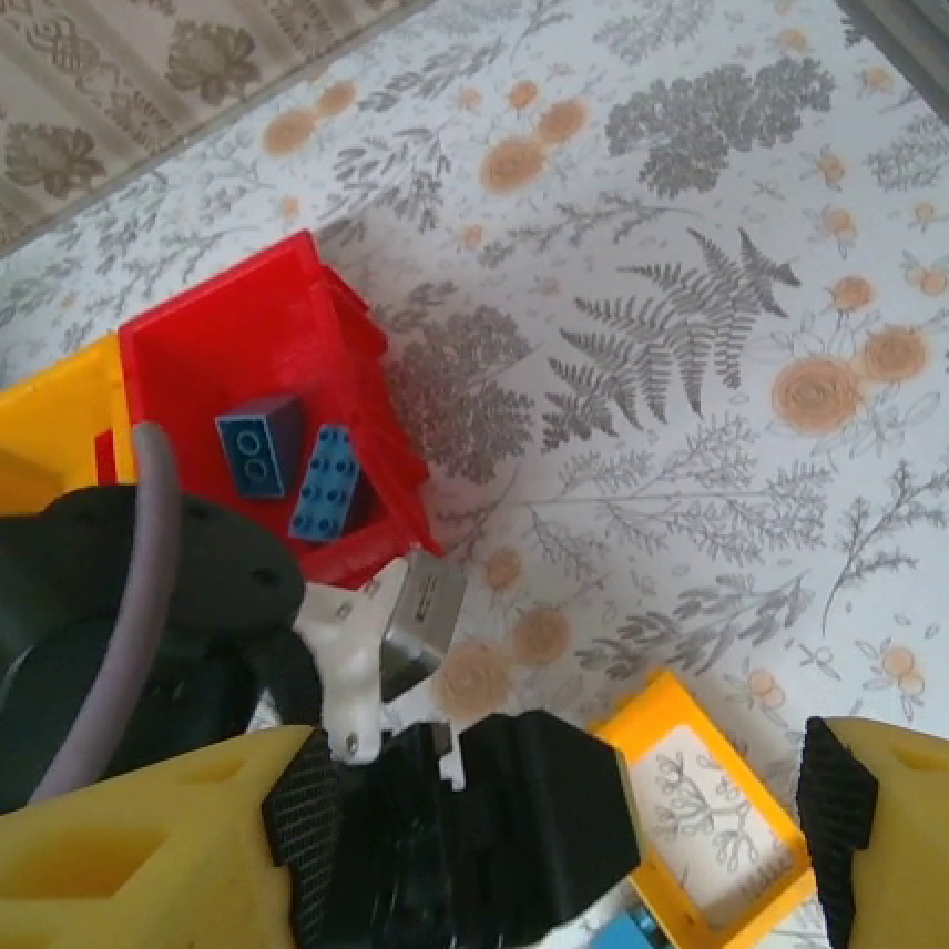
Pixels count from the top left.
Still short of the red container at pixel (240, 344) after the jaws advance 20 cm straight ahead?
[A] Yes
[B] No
[A] Yes
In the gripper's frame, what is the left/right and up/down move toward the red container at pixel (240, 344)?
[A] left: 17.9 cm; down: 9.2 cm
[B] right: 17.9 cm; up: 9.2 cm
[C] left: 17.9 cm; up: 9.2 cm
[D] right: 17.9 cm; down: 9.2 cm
[A] left: 17.9 cm; down: 9.2 cm
